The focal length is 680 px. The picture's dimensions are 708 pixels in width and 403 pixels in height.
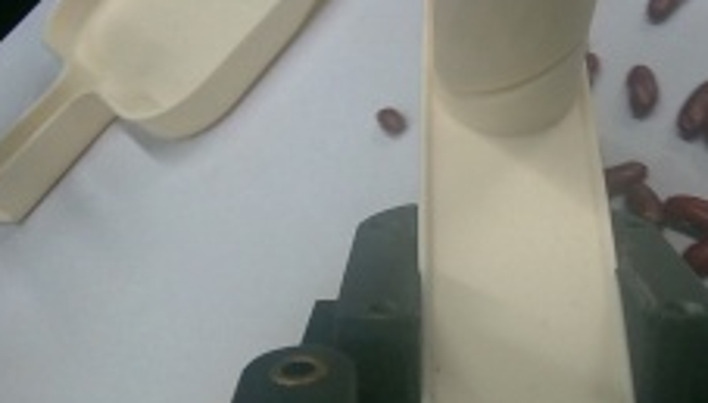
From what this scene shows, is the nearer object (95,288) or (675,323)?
(675,323)

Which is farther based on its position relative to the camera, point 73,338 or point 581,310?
point 73,338

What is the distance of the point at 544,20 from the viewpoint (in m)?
0.083

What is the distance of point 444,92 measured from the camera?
0.330 ft

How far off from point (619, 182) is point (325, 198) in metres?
0.101

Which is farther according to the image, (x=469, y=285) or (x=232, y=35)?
(x=232, y=35)

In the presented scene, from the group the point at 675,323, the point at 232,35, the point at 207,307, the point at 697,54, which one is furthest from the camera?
the point at 232,35

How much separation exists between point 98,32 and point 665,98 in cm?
32.0

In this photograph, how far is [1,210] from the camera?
333 millimetres

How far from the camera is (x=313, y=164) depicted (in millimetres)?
249

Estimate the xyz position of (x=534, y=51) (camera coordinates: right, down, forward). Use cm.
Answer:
(2.3, -1.9, 8.7)

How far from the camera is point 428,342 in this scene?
0.081 meters

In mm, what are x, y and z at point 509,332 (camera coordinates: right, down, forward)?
(19, 16, 81)

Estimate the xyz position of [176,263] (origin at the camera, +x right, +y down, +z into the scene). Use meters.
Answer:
(-0.064, 0.024, 0.261)

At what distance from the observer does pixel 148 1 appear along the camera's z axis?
0.391 m

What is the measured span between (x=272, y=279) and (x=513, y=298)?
153 millimetres

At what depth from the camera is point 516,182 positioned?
0.304 ft

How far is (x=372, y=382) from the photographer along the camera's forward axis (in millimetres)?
79

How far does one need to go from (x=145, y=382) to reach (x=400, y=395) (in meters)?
0.179

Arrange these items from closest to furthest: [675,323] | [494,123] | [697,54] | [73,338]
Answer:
[675,323] < [494,123] < [697,54] < [73,338]

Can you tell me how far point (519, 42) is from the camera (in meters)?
0.086

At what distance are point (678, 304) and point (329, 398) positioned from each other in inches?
1.63

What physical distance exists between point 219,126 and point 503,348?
0.757 feet
